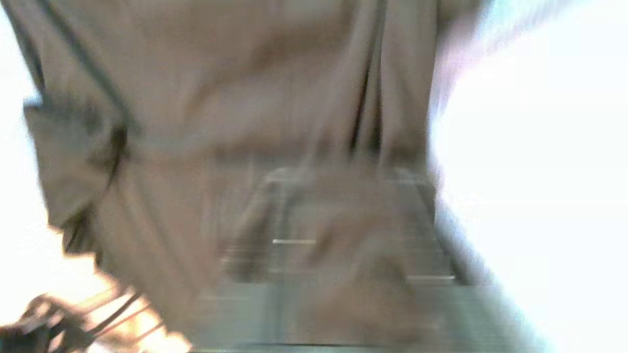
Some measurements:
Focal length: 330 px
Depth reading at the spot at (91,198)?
36.2 centimeters
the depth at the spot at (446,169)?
17.0 centimeters
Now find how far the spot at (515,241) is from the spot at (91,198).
39.6 centimeters
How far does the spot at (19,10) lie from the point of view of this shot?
34.2 centimeters
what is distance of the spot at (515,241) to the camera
16.0 centimeters
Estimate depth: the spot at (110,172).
33.6 centimeters
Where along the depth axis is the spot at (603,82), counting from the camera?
13.2 centimeters
